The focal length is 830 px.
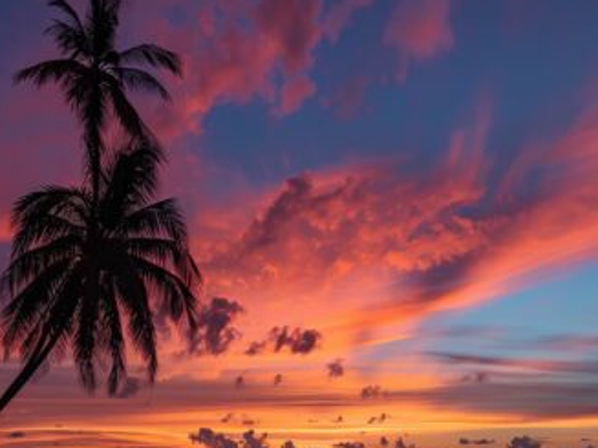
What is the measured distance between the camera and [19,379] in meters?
26.0

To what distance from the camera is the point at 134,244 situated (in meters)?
26.4

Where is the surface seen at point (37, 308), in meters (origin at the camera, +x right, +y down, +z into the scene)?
(-8.46, 2.73, 26.20)

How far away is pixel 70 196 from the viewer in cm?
2654

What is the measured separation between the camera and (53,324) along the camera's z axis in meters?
25.4

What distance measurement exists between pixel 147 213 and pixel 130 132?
276 cm

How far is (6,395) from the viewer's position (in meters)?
26.1

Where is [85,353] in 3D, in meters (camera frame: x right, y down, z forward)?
(-6.70, 4.07, 25.48)

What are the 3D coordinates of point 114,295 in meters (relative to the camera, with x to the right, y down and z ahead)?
(-5.86, 2.26, 25.86)

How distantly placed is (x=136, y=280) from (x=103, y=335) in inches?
125

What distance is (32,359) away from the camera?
26.0 m

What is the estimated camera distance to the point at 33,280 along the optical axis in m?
26.1

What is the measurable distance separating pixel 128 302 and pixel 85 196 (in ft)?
14.1

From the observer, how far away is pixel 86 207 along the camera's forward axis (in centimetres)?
2683

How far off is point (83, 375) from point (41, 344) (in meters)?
1.67

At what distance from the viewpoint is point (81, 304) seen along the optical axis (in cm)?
2542
